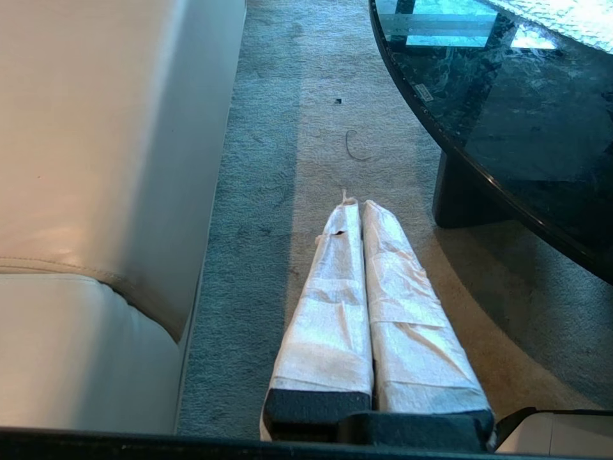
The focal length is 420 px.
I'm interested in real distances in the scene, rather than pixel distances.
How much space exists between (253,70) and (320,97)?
20.7 centimetres

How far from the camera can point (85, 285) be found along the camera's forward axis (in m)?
0.358

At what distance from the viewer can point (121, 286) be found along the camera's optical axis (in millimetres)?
389

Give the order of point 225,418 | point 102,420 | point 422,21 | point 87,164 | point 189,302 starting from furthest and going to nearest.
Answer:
1. point 225,418
2. point 189,302
3. point 422,21
4. point 87,164
5. point 102,420

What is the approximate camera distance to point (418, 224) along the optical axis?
2.795 ft

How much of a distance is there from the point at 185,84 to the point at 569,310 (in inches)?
29.68

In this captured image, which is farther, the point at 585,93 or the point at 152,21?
the point at 152,21

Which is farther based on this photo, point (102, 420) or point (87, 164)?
point (87, 164)

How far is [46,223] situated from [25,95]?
0.520 feet

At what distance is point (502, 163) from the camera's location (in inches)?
14.96

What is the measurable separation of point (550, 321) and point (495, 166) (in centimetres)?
50.1

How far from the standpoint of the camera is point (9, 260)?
36.4 centimetres

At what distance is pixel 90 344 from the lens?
339mm

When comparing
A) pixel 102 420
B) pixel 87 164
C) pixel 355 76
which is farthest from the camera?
pixel 355 76

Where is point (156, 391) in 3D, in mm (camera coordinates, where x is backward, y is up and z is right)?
(-460, -179, -166)

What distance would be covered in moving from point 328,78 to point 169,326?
2.613 feet

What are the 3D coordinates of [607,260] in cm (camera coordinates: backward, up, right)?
(-32.9, -2.5, 24.7)

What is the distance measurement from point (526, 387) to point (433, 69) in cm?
55.3

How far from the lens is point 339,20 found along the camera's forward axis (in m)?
1.196

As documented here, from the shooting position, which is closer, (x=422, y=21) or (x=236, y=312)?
(x=422, y=21)

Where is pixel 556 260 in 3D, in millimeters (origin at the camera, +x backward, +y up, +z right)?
(-794, -61, 492)

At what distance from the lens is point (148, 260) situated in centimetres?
42.1

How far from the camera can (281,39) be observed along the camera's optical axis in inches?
45.83
